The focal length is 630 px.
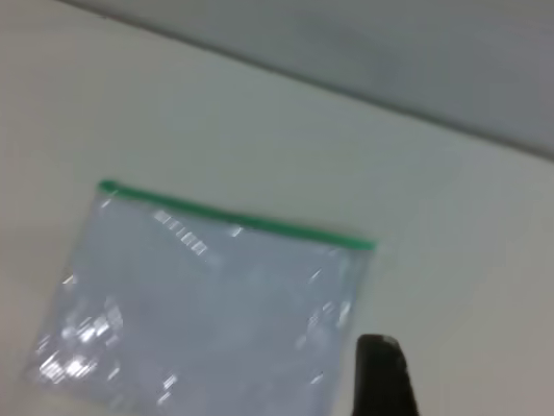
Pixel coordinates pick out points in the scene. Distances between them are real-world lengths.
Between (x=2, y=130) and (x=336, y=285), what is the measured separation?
44.0 centimetres

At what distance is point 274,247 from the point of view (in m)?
0.67

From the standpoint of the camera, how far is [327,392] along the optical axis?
0.61m

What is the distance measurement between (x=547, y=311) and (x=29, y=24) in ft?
2.25

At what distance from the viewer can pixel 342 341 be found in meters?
0.62

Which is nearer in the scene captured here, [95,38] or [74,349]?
[74,349]

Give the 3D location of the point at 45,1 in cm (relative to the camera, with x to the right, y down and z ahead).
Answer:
(-29.7, -26.5, 81.4)

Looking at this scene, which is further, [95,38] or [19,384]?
[95,38]

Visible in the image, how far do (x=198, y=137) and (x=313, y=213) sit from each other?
0.536 feet

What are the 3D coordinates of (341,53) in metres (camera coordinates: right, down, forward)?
(0.066, -0.159, 0.655)

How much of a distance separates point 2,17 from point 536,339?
73.1cm

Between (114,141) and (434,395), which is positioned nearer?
(434,395)

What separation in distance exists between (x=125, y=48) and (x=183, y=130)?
14.0 centimetres

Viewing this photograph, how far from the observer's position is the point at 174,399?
24.73 inches

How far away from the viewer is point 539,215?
2.103ft

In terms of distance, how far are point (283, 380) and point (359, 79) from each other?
0.33 meters

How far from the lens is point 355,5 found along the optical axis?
0.57 m

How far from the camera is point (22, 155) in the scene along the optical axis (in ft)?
2.44

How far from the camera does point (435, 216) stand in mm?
654

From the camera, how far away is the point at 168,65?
0.76m

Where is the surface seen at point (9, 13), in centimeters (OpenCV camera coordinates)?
(-34.3, -25.1, 81.6)
